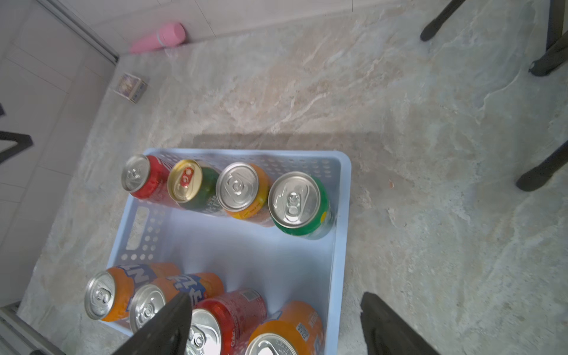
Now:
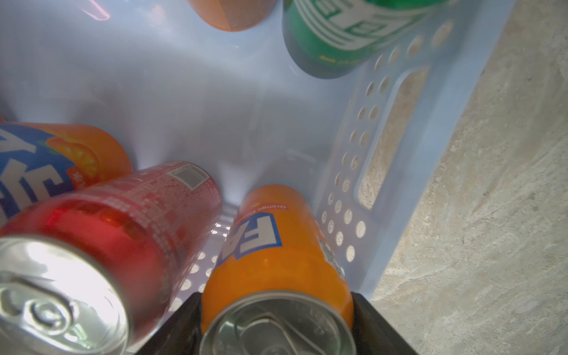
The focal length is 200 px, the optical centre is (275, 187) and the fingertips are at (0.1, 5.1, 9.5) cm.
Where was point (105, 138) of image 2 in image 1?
[215, 277]
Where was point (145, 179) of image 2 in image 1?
[231, 294]
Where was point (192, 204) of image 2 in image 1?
[248, 307]
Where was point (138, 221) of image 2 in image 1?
[227, 308]
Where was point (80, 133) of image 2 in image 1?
[208, 276]
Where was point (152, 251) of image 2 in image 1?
[231, 321]
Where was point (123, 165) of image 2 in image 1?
[221, 290]
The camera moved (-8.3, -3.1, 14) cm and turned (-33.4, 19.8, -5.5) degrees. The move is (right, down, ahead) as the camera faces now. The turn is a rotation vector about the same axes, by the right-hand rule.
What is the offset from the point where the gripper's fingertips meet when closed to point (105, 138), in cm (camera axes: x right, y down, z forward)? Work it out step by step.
Same point in image 1: (215, 277)
Lens distortion: small, but non-square pixels can throw off triangulation
Depth by eye ≈ 15.0 cm
Right of the camera ≈ -12.8 cm
Down from the camera ≈ -3.5 cm
From the fingertips = (right, down, depth) - fingertips = (-12.8, -3.5, 15.0) - (0.1, 5.1, 9.5) = (-12.9, -8.6, 5.5) cm
Between the fingers? no
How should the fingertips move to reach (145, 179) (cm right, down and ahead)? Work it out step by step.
Same point in image 1: (231, 294)
Lens distortion: small, but non-square pixels can throw off triangulation
Depth by eye ≈ 10.8 cm
Right of the camera = (x - centre x) * depth / focal length = (145 - 275) * 10.8 / 200 = -7.0 cm
Down from the camera = (y - centre y) * depth / focal length = (179 - 187) * 10.8 / 200 = -0.4 cm
From the fingertips = (right, down, depth) - fingertips = (-7.0, -0.4, 10.8) - (0.1, 5.1, 9.5) = (-7.1, -5.5, 1.3) cm
Between the fingers? no
